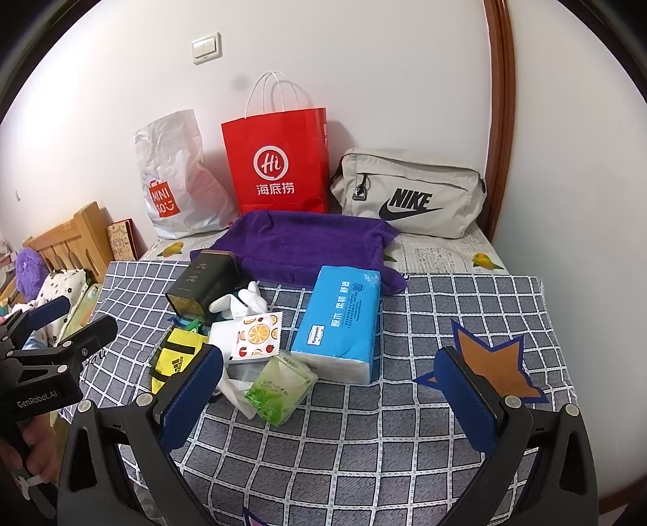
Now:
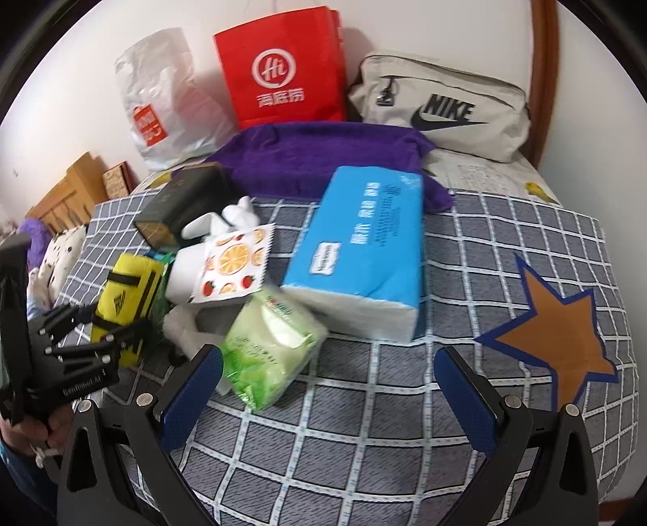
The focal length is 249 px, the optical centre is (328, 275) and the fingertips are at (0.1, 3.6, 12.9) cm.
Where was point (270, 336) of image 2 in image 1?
[284, 380]
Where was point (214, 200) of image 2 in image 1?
[227, 281]
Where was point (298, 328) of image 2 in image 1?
[301, 374]
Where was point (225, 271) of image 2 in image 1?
[253, 341]
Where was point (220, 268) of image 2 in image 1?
[250, 339]
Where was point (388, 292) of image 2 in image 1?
[351, 354]
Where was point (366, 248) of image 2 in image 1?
[340, 329]
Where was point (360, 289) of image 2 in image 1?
[336, 353]
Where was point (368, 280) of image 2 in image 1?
[340, 348]
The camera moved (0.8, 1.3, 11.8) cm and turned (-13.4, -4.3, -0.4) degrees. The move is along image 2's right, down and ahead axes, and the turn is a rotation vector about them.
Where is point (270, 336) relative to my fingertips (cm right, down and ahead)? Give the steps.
Same point in image 1: (284, 380)
Lens distortion: too large to triangulate
Depth ~ 14.3 cm
Right of the camera ~ -3.5 cm
Down from the camera ~ 3.6 cm
From the fingertips = (right, down, depth) - fingertips = (-3.5, 3.6, 14.3) - (0.1, 3.6, 12.9) = (-3.6, 0.0, 1.4) cm
Would closing now pinch that exact spot? maybe
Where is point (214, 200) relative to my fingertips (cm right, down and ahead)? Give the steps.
Same point in image 1: (227, 281)
Lens distortion: too large to triangulate
Depth ~ 28.2 cm
Right of the camera ~ -14.5 cm
Down from the camera ~ -9.5 cm
From the fingertips = (right, down, depth) - fingertips = (-14.5, -9.5, 28.2) - (0.1, 3.6, 12.9) = (-14.6, -13.1, 15.3) cm
Would closing now pinch that exact spot? no
